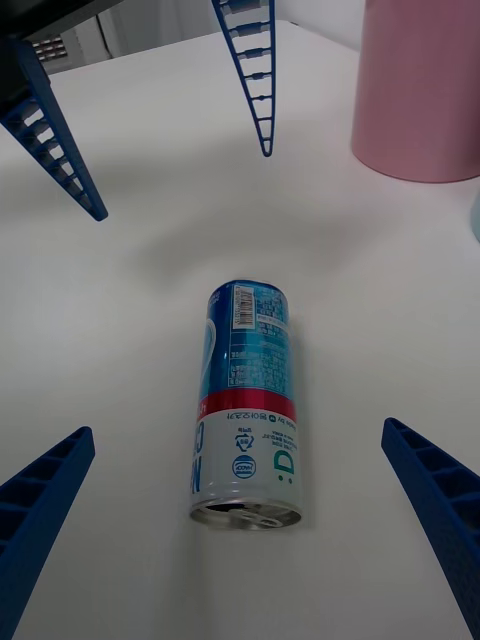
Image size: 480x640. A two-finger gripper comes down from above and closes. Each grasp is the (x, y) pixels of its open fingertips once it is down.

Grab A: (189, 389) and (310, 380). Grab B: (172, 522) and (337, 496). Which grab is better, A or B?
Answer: A

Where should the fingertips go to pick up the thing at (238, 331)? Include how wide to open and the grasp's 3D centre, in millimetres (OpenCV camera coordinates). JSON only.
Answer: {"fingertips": [[184, 399], [313, 396]], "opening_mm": 73, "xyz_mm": [7, 42, 223]}

